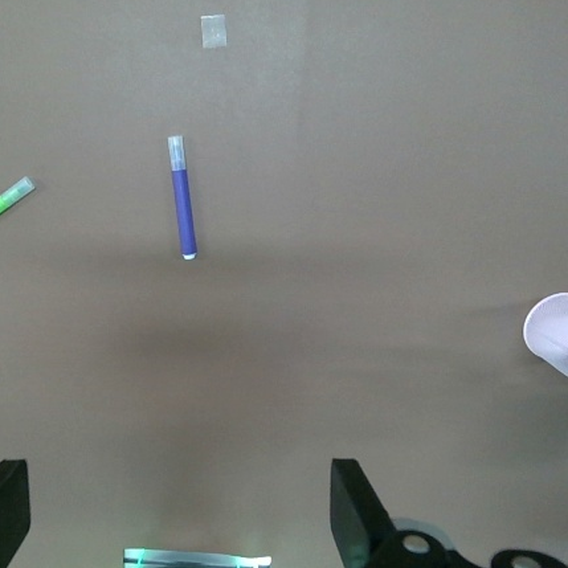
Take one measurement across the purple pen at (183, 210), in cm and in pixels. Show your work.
True size ≈ 12.9 cm
Endpoints: (174, 136), (190, 258)
Size in the image = √((190 - 174)² + (258 - 136)²) = 123 px
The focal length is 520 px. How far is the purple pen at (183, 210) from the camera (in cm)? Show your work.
Depth = focal length × true size / size in the image = 520 × 12.9 / 123 = 54.5 cm
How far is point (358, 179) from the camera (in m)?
0.54
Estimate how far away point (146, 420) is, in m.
0.63
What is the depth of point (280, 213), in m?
0.55
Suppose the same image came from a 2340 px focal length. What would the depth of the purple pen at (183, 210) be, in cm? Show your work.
Depth = focal length × true size / size in the image = 2340 × 12.9 / 123 = 245.4 cm
